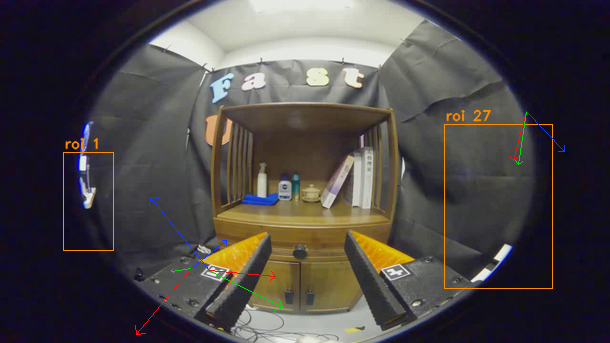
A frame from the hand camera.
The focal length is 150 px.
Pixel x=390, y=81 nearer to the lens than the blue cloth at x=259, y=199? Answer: Nope.
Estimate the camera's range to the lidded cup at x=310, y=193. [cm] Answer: 67
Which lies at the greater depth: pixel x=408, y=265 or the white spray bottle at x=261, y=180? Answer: white spray bottle at x=261, y=180
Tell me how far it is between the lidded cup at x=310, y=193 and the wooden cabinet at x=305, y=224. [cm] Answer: 27
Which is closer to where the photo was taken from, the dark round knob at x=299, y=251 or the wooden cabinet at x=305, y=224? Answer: dark round knob
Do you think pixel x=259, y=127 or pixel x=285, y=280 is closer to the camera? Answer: pixel x=285, y=280
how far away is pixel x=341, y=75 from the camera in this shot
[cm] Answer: 112
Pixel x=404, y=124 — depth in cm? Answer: 90
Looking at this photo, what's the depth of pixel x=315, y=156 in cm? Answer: 74
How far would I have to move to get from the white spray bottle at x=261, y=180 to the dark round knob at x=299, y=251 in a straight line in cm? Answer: 44
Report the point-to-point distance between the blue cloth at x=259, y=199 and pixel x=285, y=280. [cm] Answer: 38
